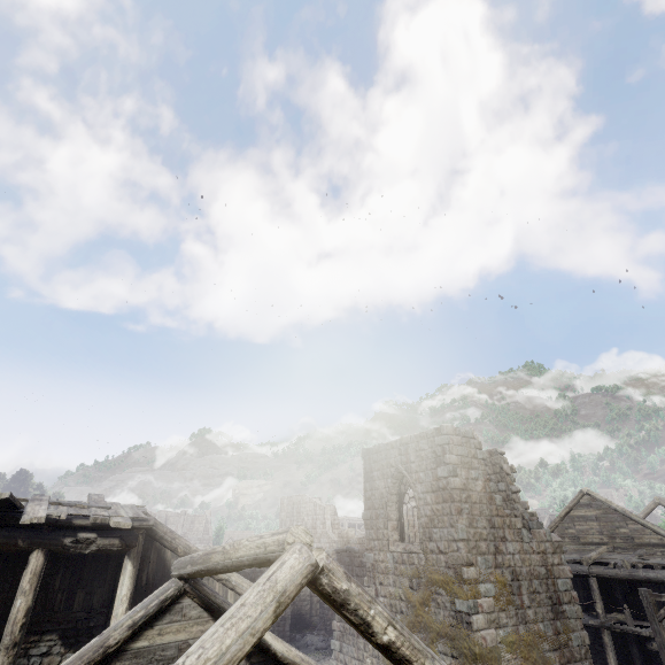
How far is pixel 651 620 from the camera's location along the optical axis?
42.1 feet

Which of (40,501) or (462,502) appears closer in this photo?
(40,501)

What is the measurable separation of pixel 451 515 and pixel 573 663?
261 inches

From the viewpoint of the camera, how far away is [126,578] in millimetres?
10373

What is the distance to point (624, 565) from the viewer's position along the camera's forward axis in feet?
61.5

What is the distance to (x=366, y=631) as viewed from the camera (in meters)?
4.78

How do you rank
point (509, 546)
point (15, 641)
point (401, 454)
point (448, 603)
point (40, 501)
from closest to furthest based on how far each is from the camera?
1. point (15, 641)
2. point (40, 501)
3. point (448, 603)
4. point (509, 546)
5. point (401, 454)

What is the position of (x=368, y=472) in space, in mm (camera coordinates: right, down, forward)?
(1813, 7253, 18648)

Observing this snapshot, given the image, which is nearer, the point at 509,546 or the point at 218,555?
the point at 218,555

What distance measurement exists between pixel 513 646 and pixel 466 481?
5.08 metres

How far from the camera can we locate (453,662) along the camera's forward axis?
12239 millimetres

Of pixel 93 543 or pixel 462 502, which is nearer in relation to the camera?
pixel 93 543

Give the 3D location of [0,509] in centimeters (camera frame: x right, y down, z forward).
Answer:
(-835, 454, 931)

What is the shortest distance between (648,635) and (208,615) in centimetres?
2116

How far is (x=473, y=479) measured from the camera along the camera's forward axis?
48.1ft

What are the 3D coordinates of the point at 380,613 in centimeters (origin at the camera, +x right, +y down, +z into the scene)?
(64, 376, 490)

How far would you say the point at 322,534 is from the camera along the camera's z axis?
4254 centimetres

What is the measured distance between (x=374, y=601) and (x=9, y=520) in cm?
991

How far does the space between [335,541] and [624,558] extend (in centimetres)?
2806

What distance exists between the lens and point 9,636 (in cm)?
870

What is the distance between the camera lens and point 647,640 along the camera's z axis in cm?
1879

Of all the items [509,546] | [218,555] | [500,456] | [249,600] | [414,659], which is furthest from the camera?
[500,456]

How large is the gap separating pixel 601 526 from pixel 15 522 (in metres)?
27.9
